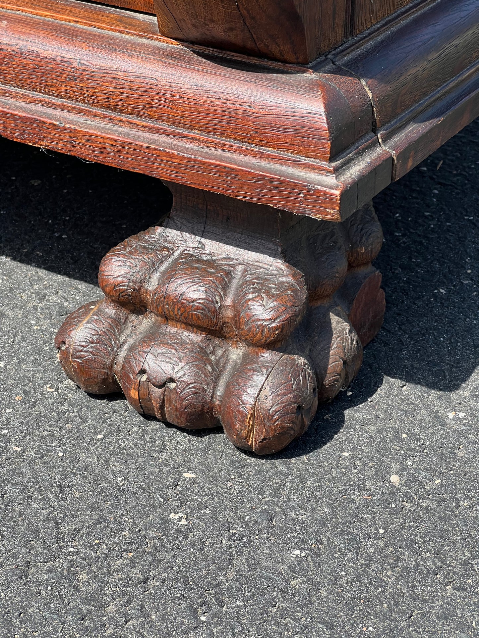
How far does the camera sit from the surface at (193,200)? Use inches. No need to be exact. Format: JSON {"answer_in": 25}
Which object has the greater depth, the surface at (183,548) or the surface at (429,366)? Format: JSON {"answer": "surface at (429,366)"}
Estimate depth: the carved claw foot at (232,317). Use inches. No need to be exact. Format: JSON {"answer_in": 24}
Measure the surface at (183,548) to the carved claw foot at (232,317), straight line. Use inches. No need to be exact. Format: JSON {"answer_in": 5}
